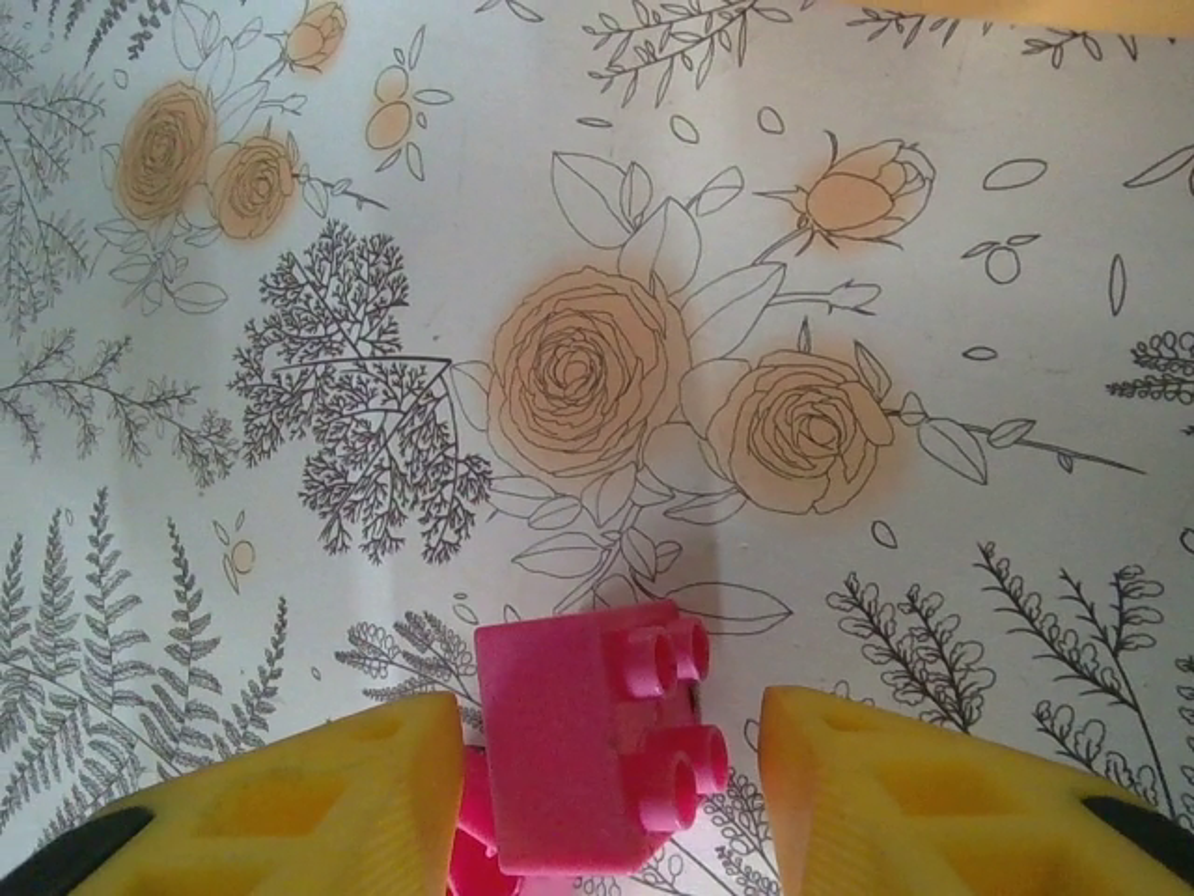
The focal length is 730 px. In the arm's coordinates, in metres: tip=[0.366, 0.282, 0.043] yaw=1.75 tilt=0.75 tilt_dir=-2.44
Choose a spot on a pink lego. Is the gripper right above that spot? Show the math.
Pink lego: pixel (603, 755)
Where the gripper would land: (611, 725)
Offset right in the image ≈ 0.002 m
Offset up in the image ≈ -0.002 m
Image right, in the arm's axes = (cos(yaw), sin(yaw)) = (cos(1.75), sin(1.75)) = (-0.178, 0.984)
Image up, in the arm's axes = (-sin(yaw), cos(yaw)) = (-0.984, -0.178)
Move = offset right × image right + offset up × image up = 0.002 × (-0.178, 0.984) + (-0.002) × (-0.984, -0.178) = (0.002, 0.002) m
Target = tip + move = (0.366, 0.282) + (0.002, 0.002) = (0.368, 0.284) m
Length of the move = √(0.002² + 0.002²) = 0.003 m
Lined up (within 0.02 m)? 0.003 < 0.02, so yes
